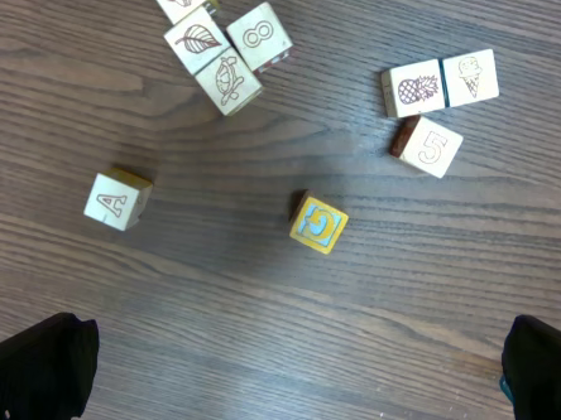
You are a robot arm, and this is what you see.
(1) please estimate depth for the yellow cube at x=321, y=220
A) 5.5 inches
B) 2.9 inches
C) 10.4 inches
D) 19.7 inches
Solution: C)
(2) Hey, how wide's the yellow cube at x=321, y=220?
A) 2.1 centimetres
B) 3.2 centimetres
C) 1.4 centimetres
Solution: B)
